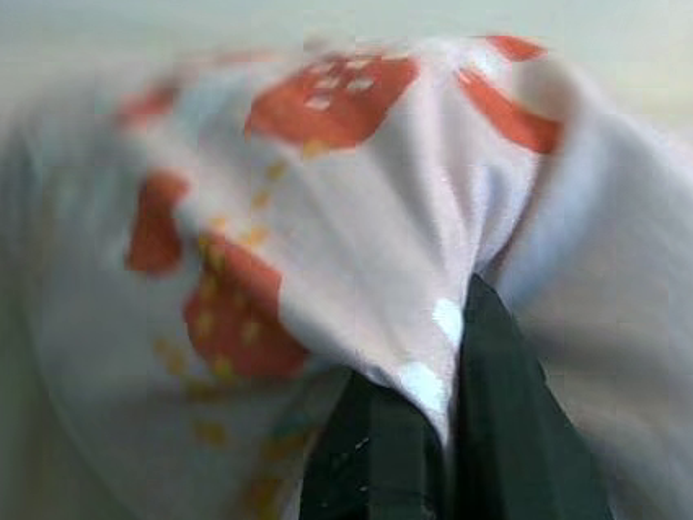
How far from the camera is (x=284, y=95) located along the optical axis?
14.2cm

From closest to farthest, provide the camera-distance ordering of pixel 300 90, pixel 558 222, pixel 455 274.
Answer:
pixel 455 274
pixel 558 222
pixel 300 90

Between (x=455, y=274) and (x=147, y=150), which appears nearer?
(x=455, y=274)

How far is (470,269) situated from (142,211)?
73mm

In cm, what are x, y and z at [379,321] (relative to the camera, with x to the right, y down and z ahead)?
(0.4, 0.8, 8.3)

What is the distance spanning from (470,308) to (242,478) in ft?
0.17

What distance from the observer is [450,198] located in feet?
0.34

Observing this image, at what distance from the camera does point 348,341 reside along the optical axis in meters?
0.08

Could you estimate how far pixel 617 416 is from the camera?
0.303 feet

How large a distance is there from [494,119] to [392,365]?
6.7 centimetres

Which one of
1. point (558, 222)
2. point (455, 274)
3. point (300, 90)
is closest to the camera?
point (455, 274)

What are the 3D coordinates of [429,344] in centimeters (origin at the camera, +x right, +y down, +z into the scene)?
(1.0, 1.0, 7.9)

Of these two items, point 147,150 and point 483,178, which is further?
point 147,150

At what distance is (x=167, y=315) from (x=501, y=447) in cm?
7.3

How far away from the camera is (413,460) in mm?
69

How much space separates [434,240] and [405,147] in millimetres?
25

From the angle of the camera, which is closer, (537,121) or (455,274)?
(455,274)

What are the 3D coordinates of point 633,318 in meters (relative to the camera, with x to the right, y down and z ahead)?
(0.044, 0.009, 0.101)

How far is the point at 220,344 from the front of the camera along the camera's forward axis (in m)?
0.11

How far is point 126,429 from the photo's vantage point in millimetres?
133

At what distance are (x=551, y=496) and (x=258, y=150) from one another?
0.280ft

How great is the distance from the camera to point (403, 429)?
2.84 inches

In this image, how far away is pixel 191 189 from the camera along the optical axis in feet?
0.42
